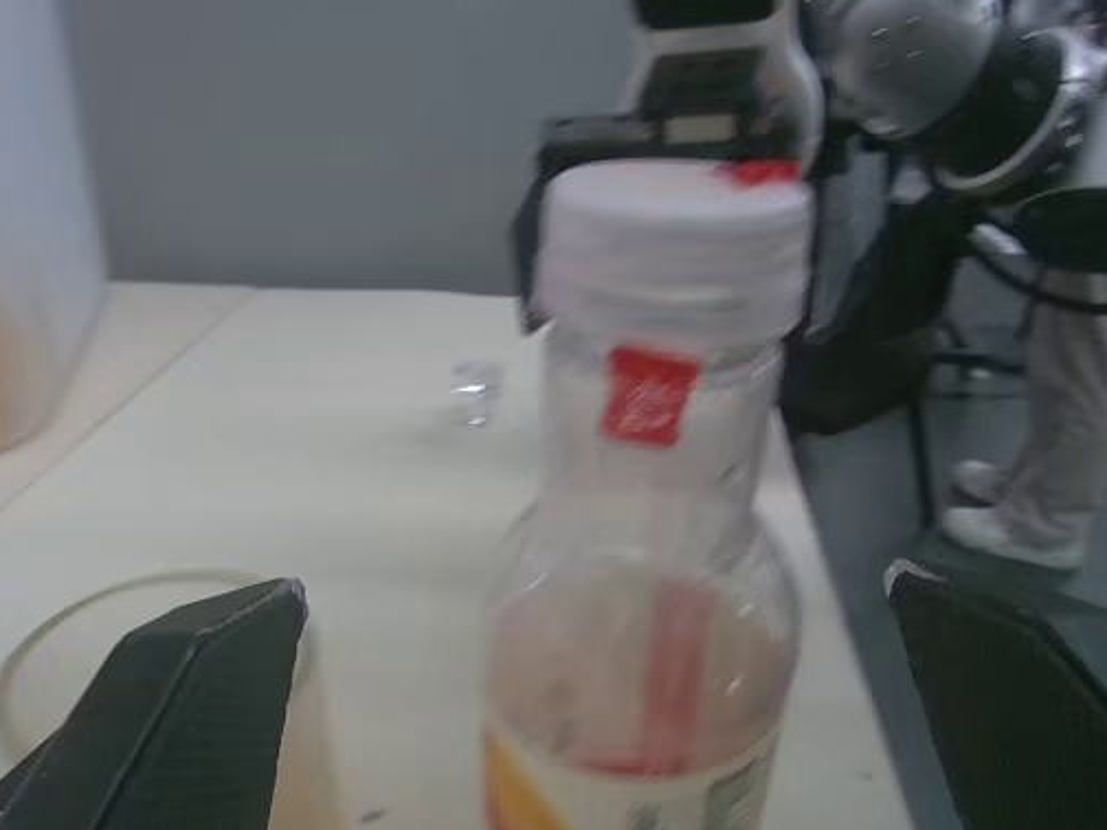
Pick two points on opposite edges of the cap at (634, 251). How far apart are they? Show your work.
Real size ≈ 3.9 cm
Endpoints: (540, 244), (805, 264)
Apparent size = √((805 - 540)² + (264 - 244)²) = 266 px
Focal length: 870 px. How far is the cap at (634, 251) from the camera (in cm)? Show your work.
Distance from the camera = focal length · real size / apparent size = 870 · 3.9 / 266 = 12.8 cm
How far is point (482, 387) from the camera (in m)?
0.530
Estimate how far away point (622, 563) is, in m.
0.154
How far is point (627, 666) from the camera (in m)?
0.155
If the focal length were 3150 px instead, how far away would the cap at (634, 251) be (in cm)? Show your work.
Distance from the camera = focal length · real size / apparent size = 3150 · 3.9 / 266 = 46.2 cm
